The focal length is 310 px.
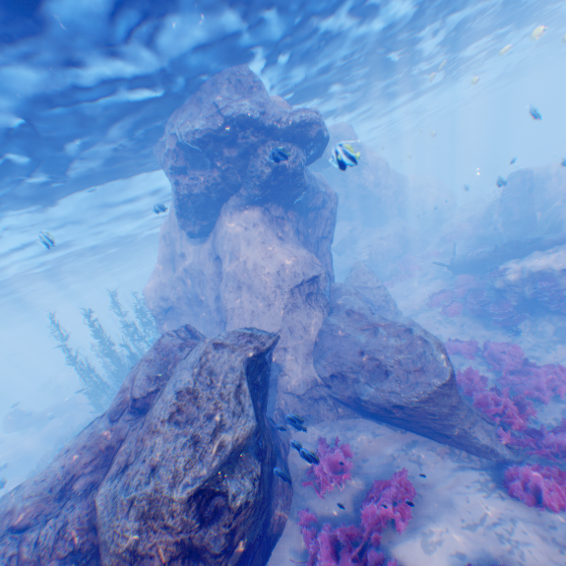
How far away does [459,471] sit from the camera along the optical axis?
692cm

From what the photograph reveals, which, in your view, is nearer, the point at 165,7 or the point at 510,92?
the point at 165,7

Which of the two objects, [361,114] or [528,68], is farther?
[528,68]

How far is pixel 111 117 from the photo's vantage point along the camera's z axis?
11004mm

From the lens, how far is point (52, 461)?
6935 mm

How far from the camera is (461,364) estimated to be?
12.1 meters

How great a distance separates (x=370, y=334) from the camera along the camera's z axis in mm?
9114

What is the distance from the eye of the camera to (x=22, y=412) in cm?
2723

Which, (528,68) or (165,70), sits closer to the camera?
(165,70)

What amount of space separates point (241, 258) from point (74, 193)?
32.3 feet

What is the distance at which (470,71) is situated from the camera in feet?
94.3

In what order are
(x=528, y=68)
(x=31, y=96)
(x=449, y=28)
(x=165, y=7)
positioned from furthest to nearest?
(x=528, y=68), (x=449, y=28), (x=31, y=96), (x=165, y=7)

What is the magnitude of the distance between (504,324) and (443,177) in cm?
5066

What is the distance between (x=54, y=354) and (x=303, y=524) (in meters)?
74.6

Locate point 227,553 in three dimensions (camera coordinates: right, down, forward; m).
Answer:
(-0.81, 4.03, 4.66)

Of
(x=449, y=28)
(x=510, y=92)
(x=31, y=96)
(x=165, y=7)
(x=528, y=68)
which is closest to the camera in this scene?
(x=165, y=7)

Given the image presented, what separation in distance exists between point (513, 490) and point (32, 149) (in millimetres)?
16027

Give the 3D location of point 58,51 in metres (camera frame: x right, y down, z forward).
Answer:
(-5.26, -5.43, 7.65)

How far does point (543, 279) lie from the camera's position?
42.9 ft

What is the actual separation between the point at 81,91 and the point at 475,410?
1401 cm

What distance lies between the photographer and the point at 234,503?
15.4ft

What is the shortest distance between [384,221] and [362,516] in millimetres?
26701

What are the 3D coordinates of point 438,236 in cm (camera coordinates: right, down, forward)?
(1410, -417, 2812)
